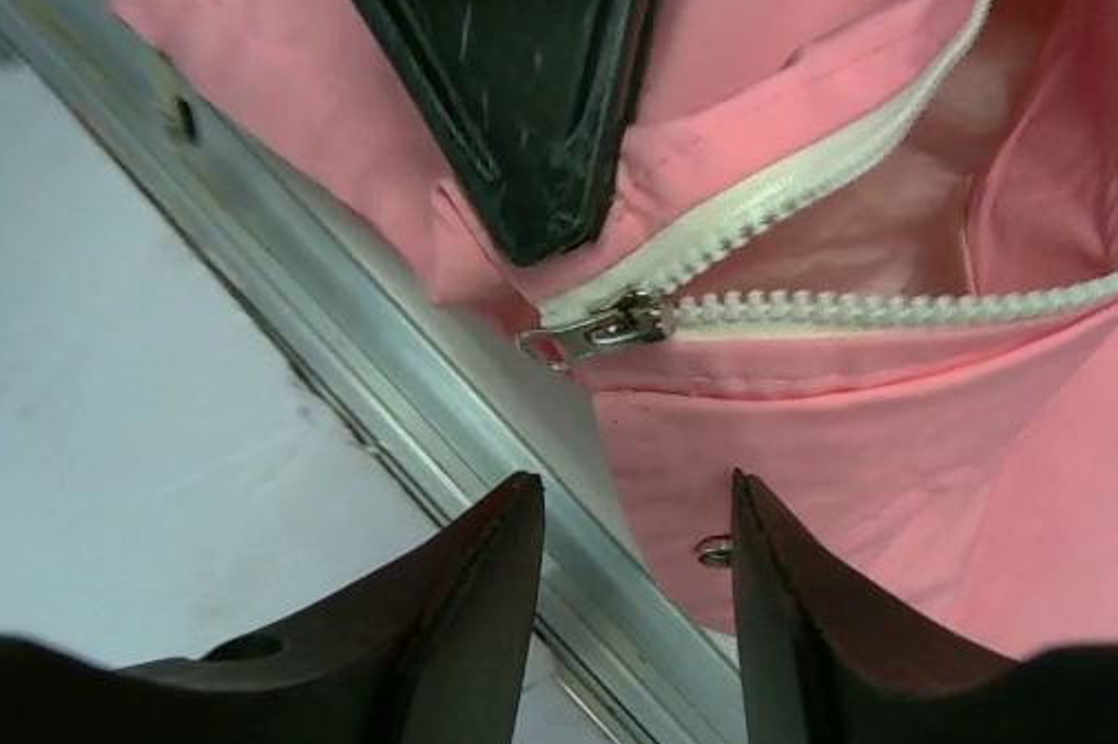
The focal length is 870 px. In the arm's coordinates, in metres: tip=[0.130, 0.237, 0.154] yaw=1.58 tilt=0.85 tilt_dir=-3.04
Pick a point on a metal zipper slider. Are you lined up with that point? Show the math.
Metal zipper slider: at (603, 324)
Spot straight below the gripper: (640, 489)
Offset right in the image ≈ -0.001 m
Offset up in the image ≈ 0.028 m
Image right, in the arm's axes = (cos(yaw), sin(yaw)) = (cos(1.58), sin(1.58)) = (-0.009, 1.000)
Image up, in the arm's axes = (-sin(yaw), cos(yaw)) = (-1.000, -0.009)
Move = offset right × image right + offset up × image up = -0.001 × (-0.009, 1.000) + 0.028 × (-1.000, -0.009) = (-0.028, -0.001) m
Target = tip + move = (0.130, 0.237) + (-0.028, -0.001) = (0.102, 0.236) m
Distance to move = √((-0.028)² + (-0.001)²) = 0.028 m
Lined up (within 0.02 m)? 0.028 ≥ 0.02, so no
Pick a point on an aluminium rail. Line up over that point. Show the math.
Aluminium rail: at (384, 410)
Spot straight below the gripper: (640, 489)
Offset right in the image ≈ -0.107 m
Offset up in the image ≈ 0.006 m
Image right, in the arm's axes = (cos(yaw), sin(yaw)) = (cos(1.58), sin(1.58)) = (-0.009, 1.000)
Image up, in the arm's axes = (-sin(yaw), cos(yaw)) = (-1.000, -0.009)
Move = offset right × image right + offset up × image up = -0.107 × (-0.009, 1.000) + 0.006 × (-1.000, -0.009) = (-0.005, -0.107) m
Target = tip + move = (0.130, 0.237) + (-0.005, -0.107) = (0.125, 0.130) m
Distance to move = √((-0.005)² + (-0.107)²) = 0.107 m
Lined up before the move (within 0.02 m)? 0.107 ≥ 0.02, so no
